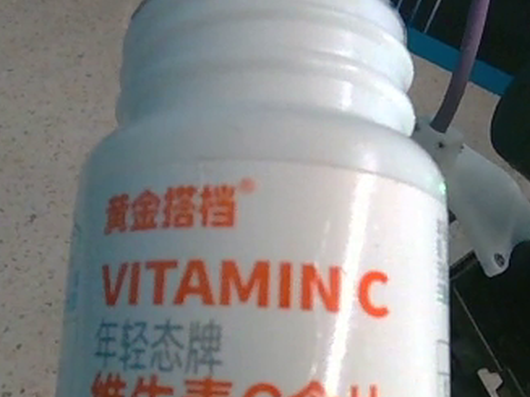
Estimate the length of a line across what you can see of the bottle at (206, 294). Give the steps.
True span: about 3.9 cm
Edges: (68, 294), (446, 294)
Span in pixels = 446 - 68 = 378 px
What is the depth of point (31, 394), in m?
0.319
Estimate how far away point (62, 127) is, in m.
0.455
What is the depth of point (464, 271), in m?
0.277
